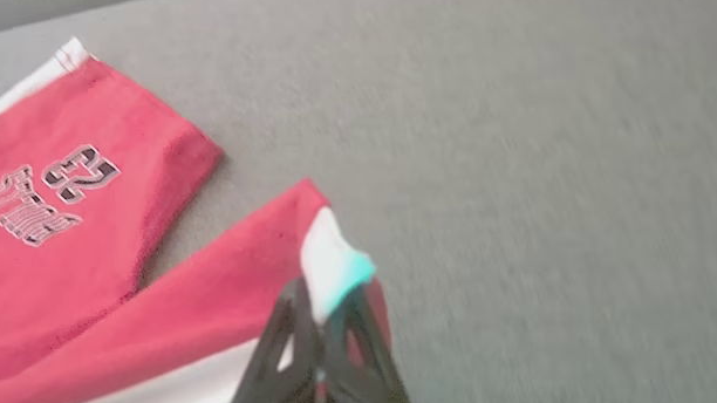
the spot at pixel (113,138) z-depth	306 mm
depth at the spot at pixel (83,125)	314 mm
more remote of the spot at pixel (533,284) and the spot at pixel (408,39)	the spot at pixel (408,39)
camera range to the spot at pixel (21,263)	263 mm
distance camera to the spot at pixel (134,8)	406 mm
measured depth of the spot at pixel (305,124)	309 mm
